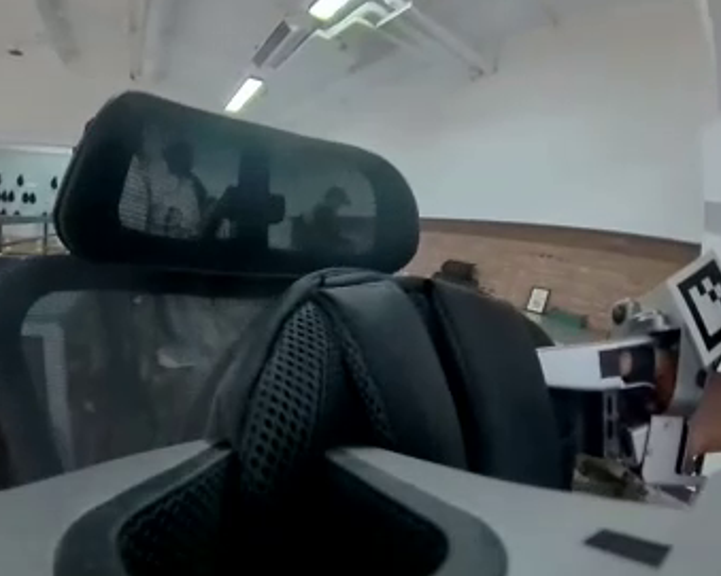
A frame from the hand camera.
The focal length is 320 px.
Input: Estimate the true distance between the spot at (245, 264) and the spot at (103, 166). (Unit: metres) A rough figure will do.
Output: 0.16 metres
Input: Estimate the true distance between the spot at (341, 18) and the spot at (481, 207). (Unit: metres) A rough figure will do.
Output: 1.97 metres
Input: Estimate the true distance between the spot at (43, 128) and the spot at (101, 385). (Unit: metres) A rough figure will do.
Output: 5.90 metres
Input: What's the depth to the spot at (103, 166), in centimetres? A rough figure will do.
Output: 17 centimetres
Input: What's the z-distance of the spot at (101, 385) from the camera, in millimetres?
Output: 242 millimetres
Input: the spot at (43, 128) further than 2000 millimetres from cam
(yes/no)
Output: Yes
